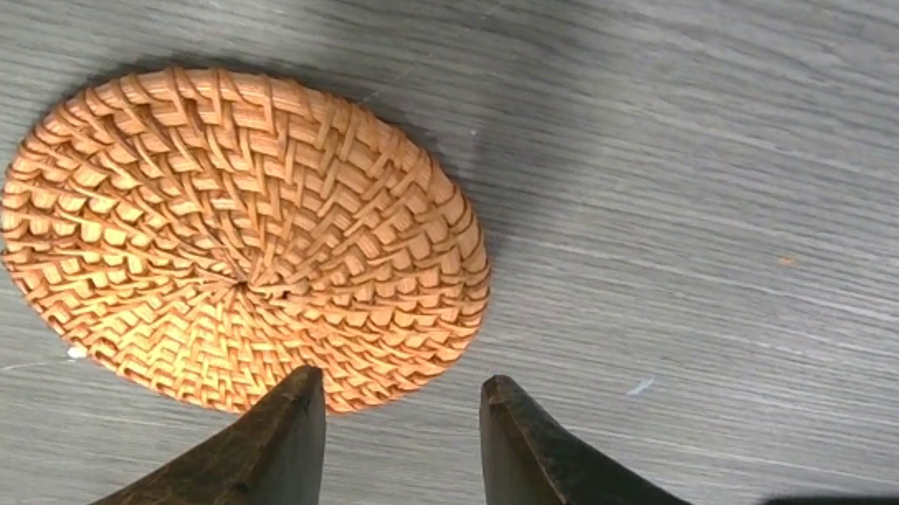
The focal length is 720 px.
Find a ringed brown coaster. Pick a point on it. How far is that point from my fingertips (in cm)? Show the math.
Where the fingertips would meet: at (399, 384), depth ≈ 14.9 cm
Ringed brown coaster: at (240, 231), depth ≈ 14.8 cm
Forward = object depth - fingertip depth = 14.8 - 14.9 = -0.1 cm
Right of the fingertips ≈ -3.3 cm
Down from the fingertips ≈ -3.2 cm
Total distance = sqrt(forward^2 + right^2 + down^2) = sqrt((-0.1)^2 + (-3.3)^2 + (-3.2)^2) = 4.6 cm
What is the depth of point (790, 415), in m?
0.203
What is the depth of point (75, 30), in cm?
12.1
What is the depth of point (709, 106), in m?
0.128
